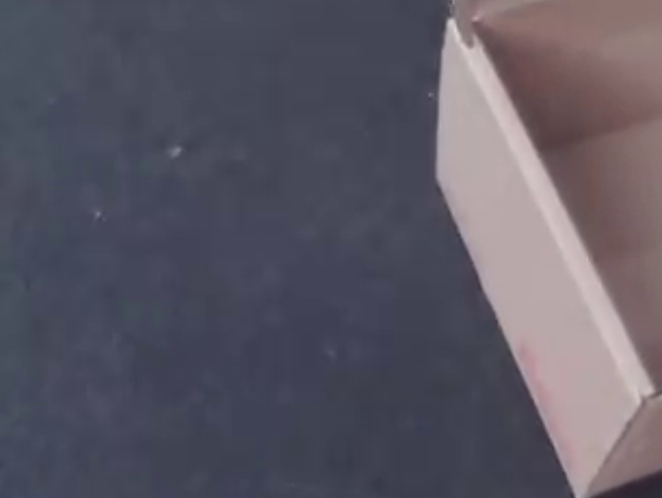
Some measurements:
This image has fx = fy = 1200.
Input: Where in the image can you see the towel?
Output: I can't see the towel here.
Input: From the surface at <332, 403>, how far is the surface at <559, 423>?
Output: About 7.3 centimetres
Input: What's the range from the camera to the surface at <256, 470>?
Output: About 36.9 centimetres
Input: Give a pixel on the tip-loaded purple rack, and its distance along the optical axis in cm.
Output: The camera can't see the tip-loaded purple rack from here.
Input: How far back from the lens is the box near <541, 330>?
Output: About 34.5 centimetres
